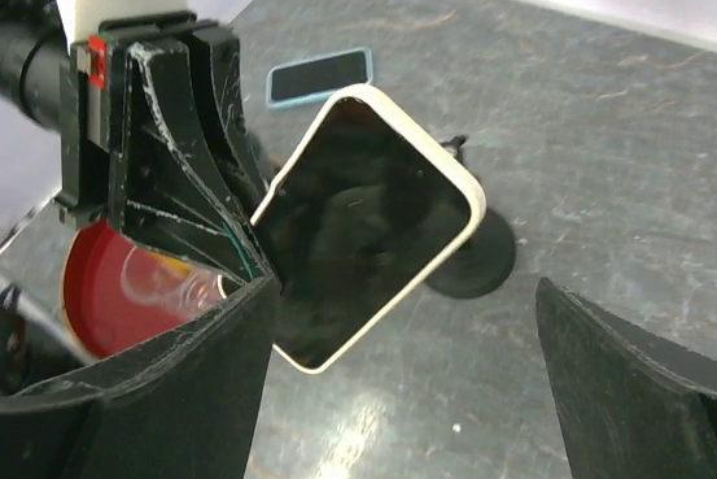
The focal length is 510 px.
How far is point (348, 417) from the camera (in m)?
0.49
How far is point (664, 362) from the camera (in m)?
0.09
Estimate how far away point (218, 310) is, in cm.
11.6
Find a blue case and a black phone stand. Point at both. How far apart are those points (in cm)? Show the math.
Blue case: pixel (320, 75), depth ~ 71.7 cm
Black phone stand: pixel (472, 262), depth ~ 52.9 cm
Gap in the image plane ~ 31.3 cm
Depth gap = 71.7 - 52.9 = 18.8 cm
Straight-line distance = sqrt(gap in the image plane**2 + depth gap**2) = sqrt(31.3**2 + 18.8**2) = 36.5 cm
